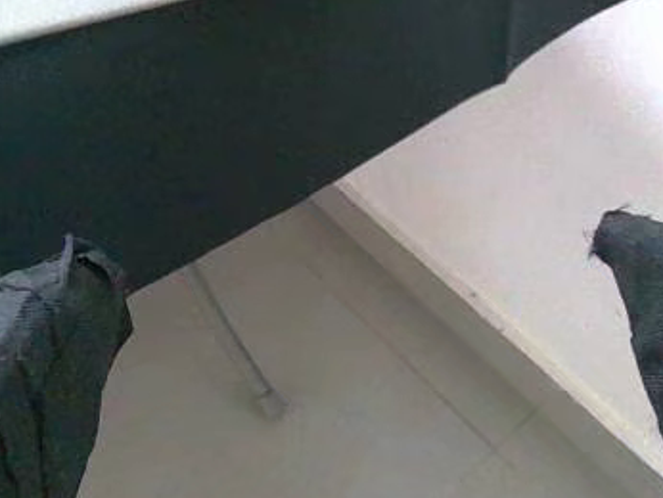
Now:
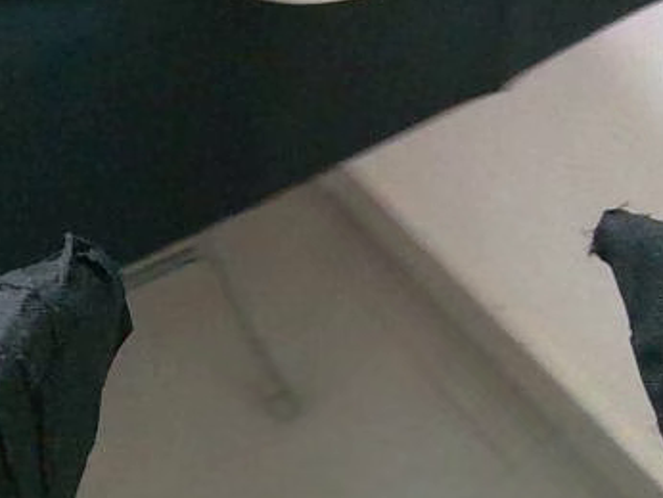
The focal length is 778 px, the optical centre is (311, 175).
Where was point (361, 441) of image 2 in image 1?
[351, 435]
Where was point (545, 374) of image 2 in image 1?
[525, 361]
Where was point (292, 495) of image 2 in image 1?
[287, 490]
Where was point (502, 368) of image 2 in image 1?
[483, 358]
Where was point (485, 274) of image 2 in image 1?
[464, 268]
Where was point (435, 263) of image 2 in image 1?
[414, 259]
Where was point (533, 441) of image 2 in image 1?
[516, 426]
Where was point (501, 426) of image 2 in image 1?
[485, 413]
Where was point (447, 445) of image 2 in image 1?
[435, 434]
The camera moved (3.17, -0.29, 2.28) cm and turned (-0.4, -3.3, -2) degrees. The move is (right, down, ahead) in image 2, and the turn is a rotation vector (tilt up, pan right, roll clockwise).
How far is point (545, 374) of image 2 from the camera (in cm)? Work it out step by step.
Match in image 1: (525, 361)
Lens distortion: small
With the camera's turn undone = (525, 361) rotated by (0.4, 3.3, 2) degrees = (567, 367)
Shift in x = 567 − 545 = 22 px
Pixels from centre = 567 − 311 = 256 px
Depth = (focal length × move right − pixels from centre × move ahead) / shift = (778 × 3.17 − 256 × 2.28) / 22 = (2466.26 − 583.68) / 22 = 1882.58 / 22 = 85.6 cm
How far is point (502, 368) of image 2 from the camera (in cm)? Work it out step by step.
Match in image 1: (483, 358)
Lens distortion: small
With the camera's turn undone = (483, 358) rotated by (0.4, 3.3, 2) degrees = (524, 362)
Shift in x = 524 − 502 = 22 px
Pixels from centre = 524 − 311 = 213 px
Depth = (focal length × move right − pixels from centre × move ahead) / shift = (778 × 3.17 − 213 × 2.28) / 22 = (2466.26 − 485.64) / 22 = 1980.62 / 22 = 90.0 cm
